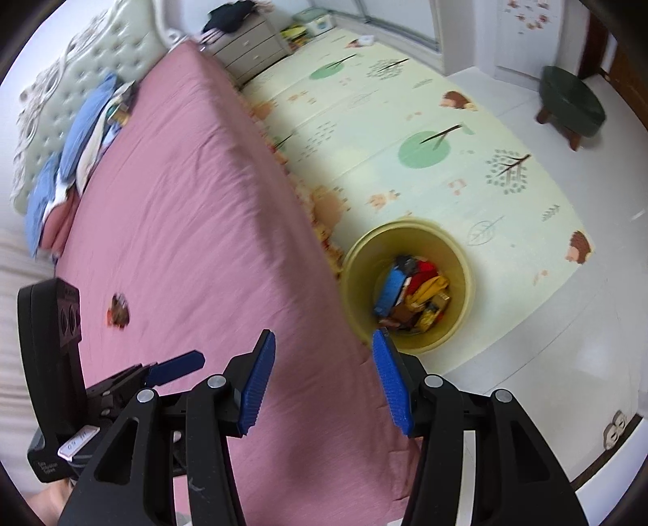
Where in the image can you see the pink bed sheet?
(182, 202)

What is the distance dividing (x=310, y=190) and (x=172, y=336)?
2.312ft

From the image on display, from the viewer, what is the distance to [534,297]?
1.849 feet

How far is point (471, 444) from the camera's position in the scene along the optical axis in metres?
0.556

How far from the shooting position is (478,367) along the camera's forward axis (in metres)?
0.605

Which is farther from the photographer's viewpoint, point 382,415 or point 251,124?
point 251,124

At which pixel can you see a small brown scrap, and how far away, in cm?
(119, 311), 41.6 cm

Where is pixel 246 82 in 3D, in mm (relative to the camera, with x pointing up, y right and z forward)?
(1207, -481, 1196)

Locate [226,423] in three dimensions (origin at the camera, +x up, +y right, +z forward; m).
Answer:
(-0.047, -0.030, 0.063)

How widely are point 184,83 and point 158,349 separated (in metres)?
0.839

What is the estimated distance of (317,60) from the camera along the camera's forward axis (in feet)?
3.408

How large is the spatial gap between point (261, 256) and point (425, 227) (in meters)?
0.339

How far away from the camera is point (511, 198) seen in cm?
62.6

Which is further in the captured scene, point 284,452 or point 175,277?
point 175,277

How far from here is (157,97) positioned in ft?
2.156

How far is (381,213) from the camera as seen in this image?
785 millimetres

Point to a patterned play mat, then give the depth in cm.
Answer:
(405, 121), 79.9 cm

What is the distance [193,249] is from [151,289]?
142mm

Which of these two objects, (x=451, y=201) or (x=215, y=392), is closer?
(x=215, y=392)

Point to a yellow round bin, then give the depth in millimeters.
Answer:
(457,262), 467 millimeters

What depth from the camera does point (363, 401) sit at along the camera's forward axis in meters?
0.285

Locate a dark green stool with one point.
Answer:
[570,101]
